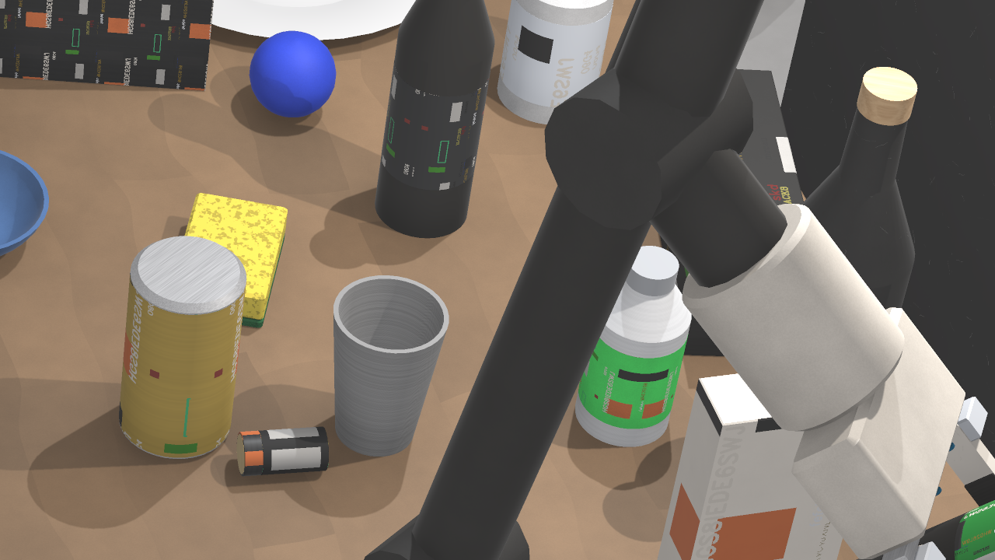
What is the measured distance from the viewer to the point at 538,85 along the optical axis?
89.25 inches

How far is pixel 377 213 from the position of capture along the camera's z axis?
219.4 centimetres

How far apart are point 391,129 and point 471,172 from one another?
61 millimetres

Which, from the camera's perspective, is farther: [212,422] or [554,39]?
[554,39]

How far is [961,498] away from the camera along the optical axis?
6.774ft

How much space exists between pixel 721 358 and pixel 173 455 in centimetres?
35.9

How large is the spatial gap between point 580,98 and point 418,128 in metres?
0.676

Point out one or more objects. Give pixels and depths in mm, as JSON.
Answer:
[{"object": "battery", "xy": [282, 451], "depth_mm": 1988}, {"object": "cup", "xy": [384, 360], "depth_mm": 1964}]

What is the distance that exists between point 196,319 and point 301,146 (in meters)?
0.330

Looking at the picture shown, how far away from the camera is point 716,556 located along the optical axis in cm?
189.7

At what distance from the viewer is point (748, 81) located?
219.2 cm

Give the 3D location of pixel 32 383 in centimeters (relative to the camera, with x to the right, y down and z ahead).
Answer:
(-27.6, 6.2, 203.5)

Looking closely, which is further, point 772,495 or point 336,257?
point 336,257

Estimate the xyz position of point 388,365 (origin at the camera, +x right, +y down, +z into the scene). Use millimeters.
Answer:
(-63, 49, 1967)

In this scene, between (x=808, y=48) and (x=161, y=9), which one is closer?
(x=161, y=9)

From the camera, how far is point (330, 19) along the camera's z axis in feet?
7.628

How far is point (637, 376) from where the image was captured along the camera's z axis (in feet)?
6.636

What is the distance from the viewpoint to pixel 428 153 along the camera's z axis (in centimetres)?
213.7
